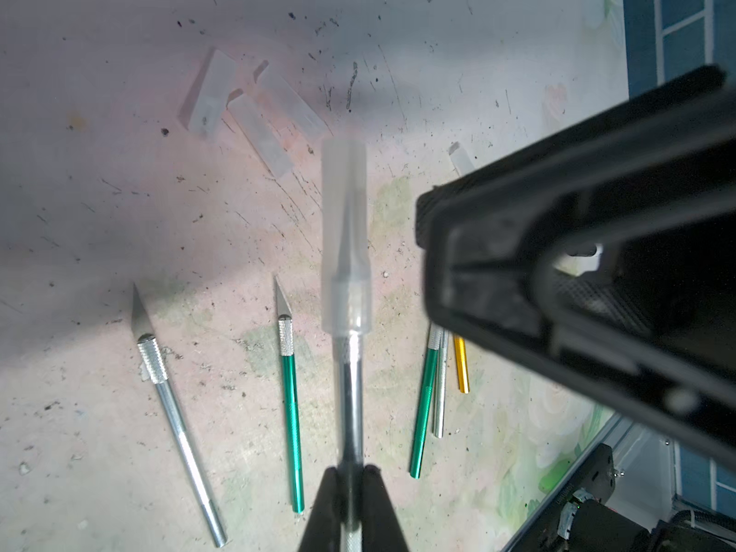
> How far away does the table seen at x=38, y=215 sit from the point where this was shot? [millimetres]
120 millimetres
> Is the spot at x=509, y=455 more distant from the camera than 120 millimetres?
Yes
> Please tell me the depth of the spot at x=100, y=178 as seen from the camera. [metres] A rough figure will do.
0.13 metres
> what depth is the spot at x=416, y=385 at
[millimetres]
233 millimetres
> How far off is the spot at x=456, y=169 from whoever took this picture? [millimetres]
246 millimetres
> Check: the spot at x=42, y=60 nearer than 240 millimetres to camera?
Yes
